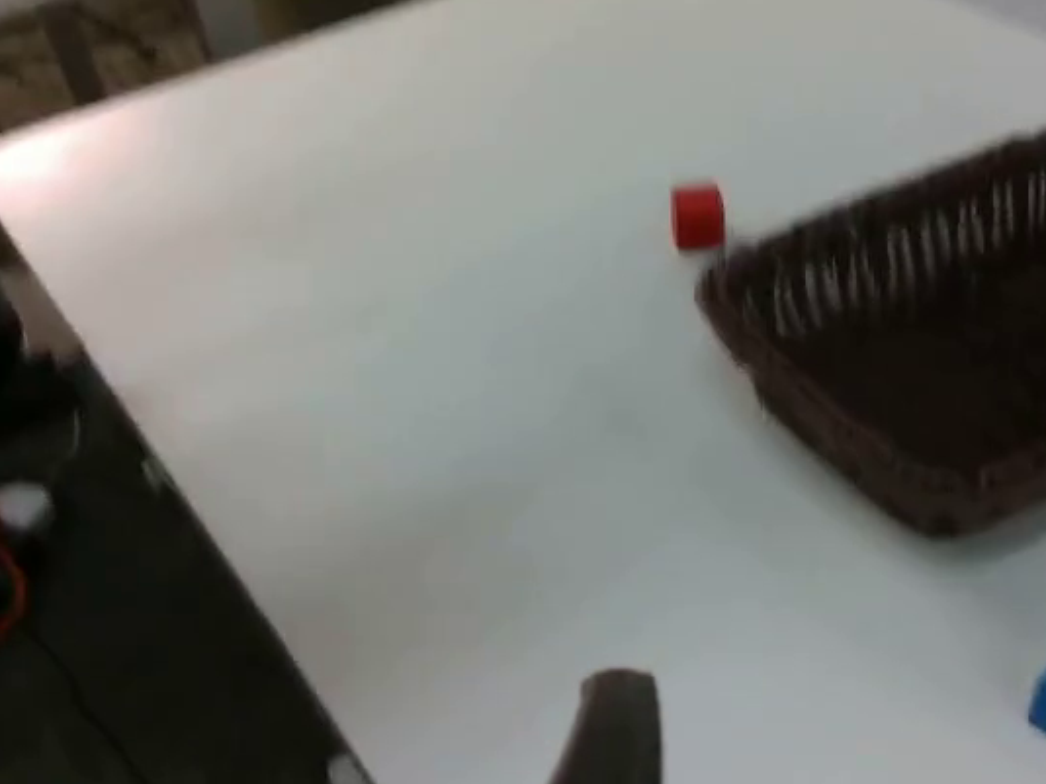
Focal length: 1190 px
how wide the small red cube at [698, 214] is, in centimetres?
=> 3.0
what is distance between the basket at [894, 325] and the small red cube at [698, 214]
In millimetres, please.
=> 136
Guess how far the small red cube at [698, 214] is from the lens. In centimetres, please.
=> 69.1
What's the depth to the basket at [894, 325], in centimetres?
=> 62.3
